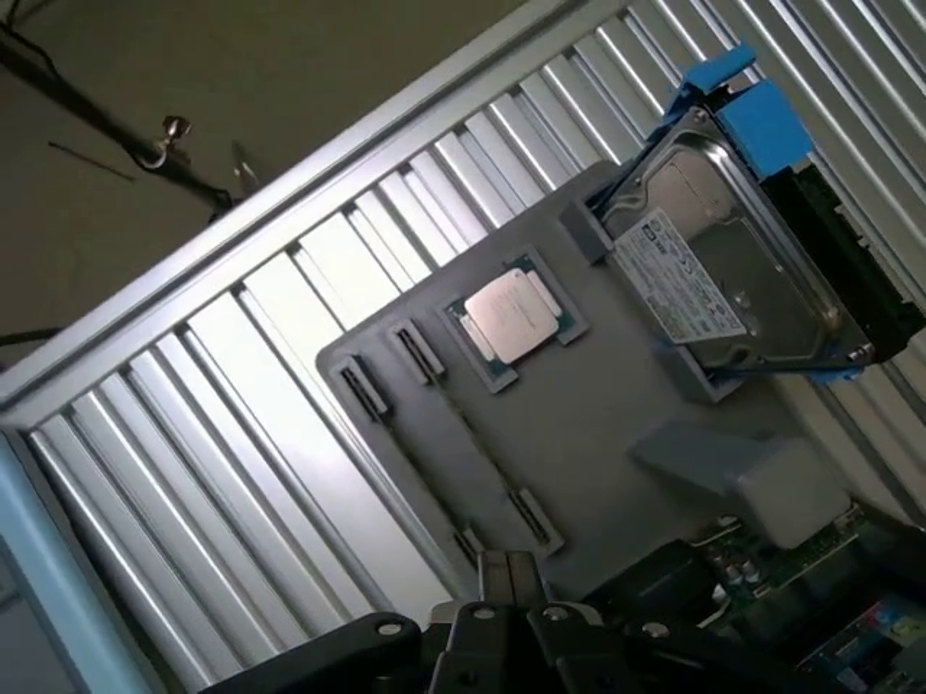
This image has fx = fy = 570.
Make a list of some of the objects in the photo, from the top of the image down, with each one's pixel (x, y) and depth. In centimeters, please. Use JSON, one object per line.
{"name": "silver computer processor", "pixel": [716, 269], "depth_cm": 21.7}
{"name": "silver computer processor", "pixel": [515, 313], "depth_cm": 30.8}
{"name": "gray plastic tray", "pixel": [565, 430], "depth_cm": 31.9}
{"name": "green circuit board", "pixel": [750, 568], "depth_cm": 25.2}

